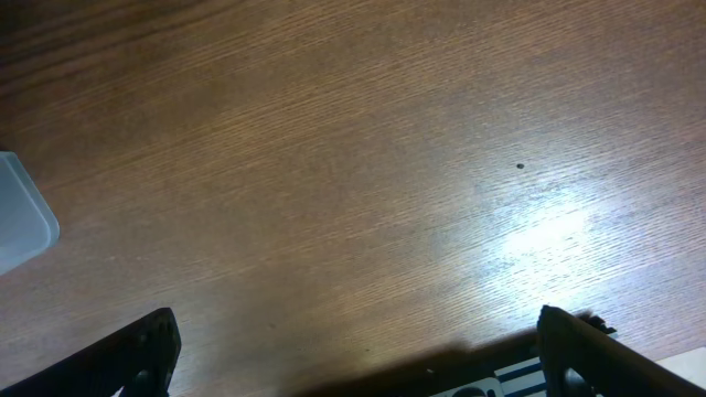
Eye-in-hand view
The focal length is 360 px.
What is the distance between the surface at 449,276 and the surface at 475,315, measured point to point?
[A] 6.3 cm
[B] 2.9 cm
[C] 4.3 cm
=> C
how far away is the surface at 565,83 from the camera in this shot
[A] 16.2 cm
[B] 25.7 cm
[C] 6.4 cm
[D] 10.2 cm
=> B
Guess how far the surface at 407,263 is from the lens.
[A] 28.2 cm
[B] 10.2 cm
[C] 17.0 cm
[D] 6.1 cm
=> A
